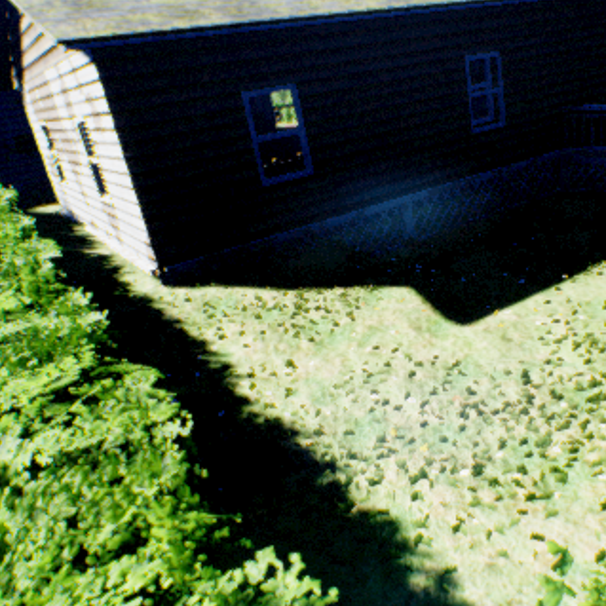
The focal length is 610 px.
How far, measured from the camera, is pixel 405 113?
12.0 m

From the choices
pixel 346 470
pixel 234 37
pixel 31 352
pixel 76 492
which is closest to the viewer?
pixel 76 492

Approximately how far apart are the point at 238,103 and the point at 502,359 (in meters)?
6.23

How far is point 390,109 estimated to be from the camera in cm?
1179

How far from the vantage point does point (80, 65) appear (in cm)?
1034

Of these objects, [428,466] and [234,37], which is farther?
[234,37]

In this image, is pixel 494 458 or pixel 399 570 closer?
pixel 399 570

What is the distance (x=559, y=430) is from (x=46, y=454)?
14.5ft

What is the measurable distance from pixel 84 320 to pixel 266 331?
337 centimetres

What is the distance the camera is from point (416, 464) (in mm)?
5823

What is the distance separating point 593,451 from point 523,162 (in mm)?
9777

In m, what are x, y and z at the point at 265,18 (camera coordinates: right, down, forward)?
(-0.49, -4.17, 9.12)

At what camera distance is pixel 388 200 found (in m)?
12.2

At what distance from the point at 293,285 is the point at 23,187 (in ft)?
53.9

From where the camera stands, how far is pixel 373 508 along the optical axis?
5406mm

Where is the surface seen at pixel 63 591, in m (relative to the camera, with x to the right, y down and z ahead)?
(-1.13, 1.41, 3.23)

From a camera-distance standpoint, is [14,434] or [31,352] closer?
[14,434]

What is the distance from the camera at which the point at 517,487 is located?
5.16 m

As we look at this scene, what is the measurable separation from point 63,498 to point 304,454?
2879mm

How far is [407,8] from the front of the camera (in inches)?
395

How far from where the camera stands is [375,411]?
6838mm

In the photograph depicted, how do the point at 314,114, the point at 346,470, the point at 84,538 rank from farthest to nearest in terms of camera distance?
the point at 314,114
the point at 346,470
the point at 84,538

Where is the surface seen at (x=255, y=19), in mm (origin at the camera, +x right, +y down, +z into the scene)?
(-617, -4083, 9021)
